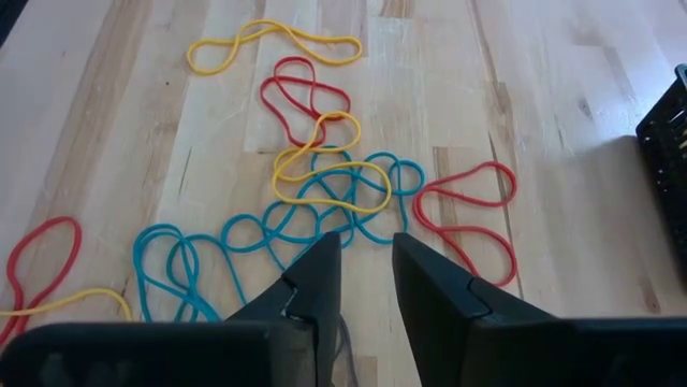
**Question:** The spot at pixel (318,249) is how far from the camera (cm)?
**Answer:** Around 8.9 cm.

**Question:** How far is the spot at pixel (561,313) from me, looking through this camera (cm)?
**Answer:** The depth is 20.5 cm.

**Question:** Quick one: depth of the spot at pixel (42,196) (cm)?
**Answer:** Approximately 21.2 cm.

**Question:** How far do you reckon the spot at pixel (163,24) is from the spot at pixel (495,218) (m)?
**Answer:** Straight line: 0.290 m.

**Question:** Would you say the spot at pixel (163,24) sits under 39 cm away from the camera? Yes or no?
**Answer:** yes

